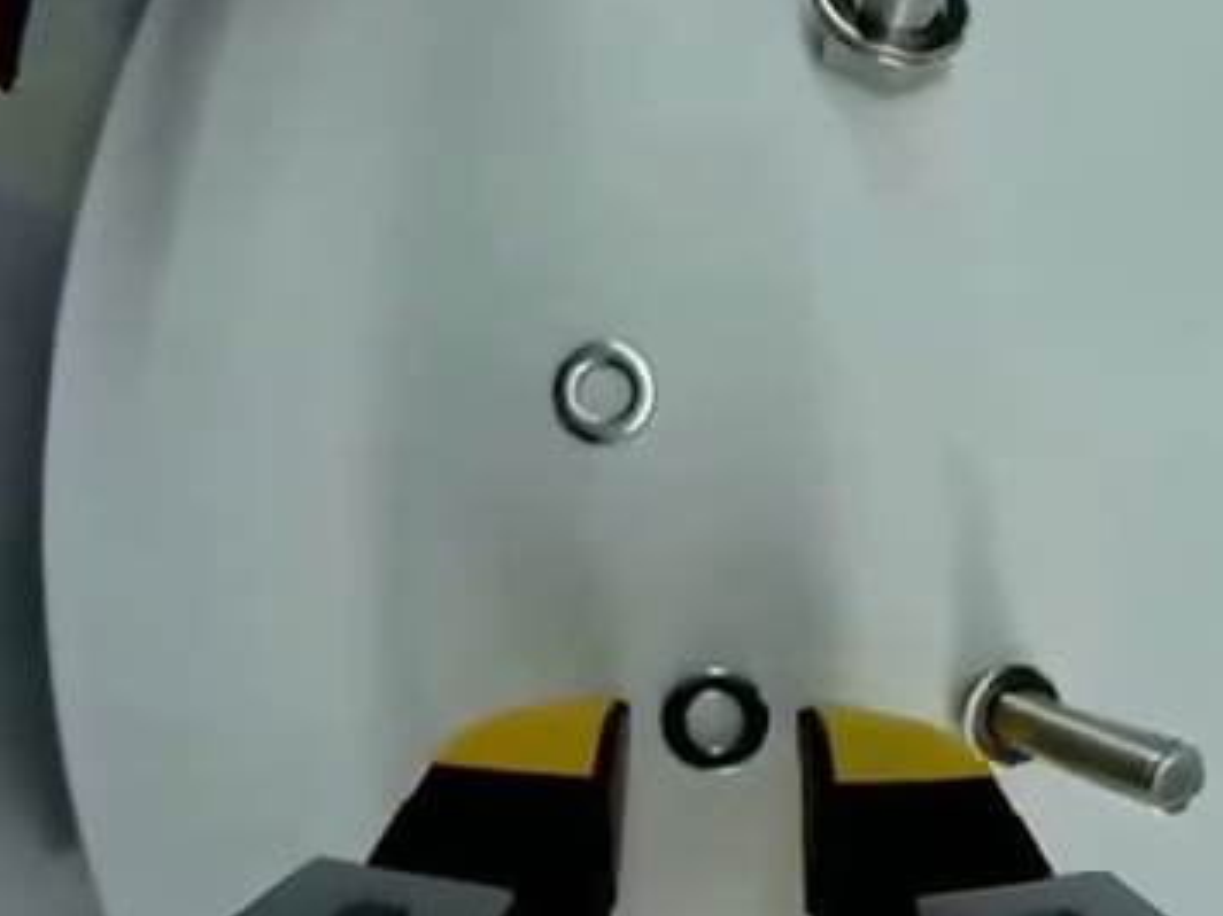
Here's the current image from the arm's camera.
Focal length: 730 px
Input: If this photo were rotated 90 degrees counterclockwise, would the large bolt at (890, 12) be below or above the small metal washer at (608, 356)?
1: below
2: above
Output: 2
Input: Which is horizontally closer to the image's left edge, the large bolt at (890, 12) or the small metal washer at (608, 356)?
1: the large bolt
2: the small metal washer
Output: 2
